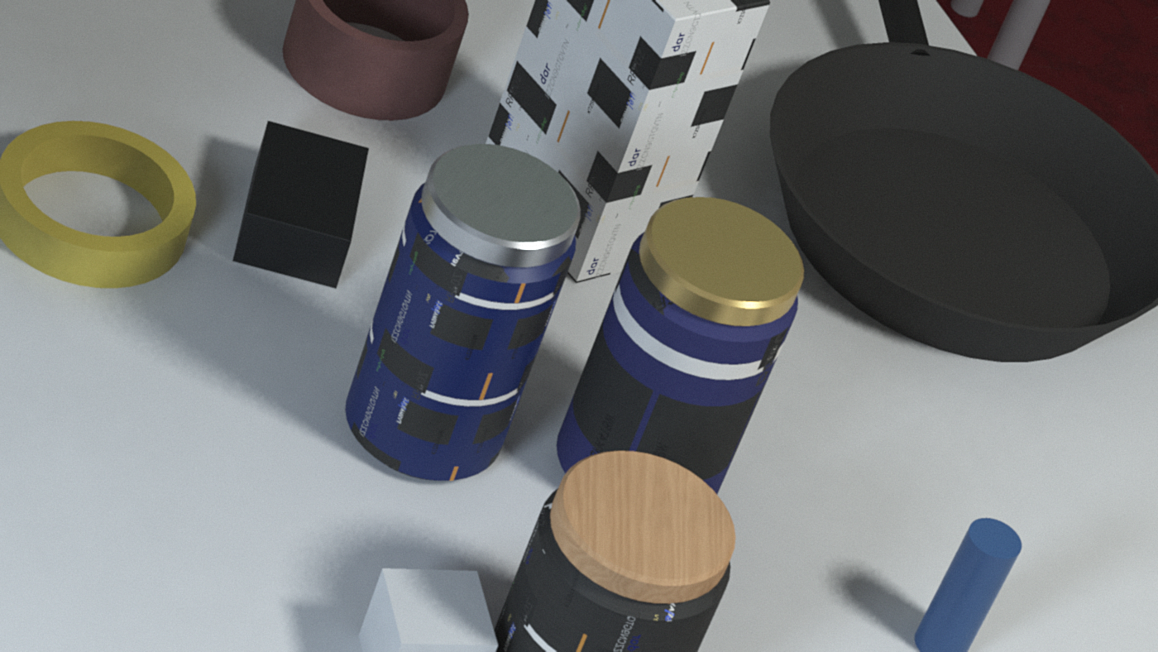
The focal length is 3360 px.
[INFO] extra camera distance the box at 624,106 compared to the jar at 620,561 (feet): 0.8
[INFO] the cube at 428,613 z-depth (feet): 4.8
[INFO] front-most of the spot at 187,178, the spot at 680,620: spot at 680,620
[INFO] the spot at 182,143 camera range (feet): 5.7
[INFO] camera depth of the spot at 1121,508 (feet): 5.7
[INFO] the spot at 343,230 depth estimate (feet): 5.5
[INFO] the spot at 1043,355 camera range (feet): 5.9
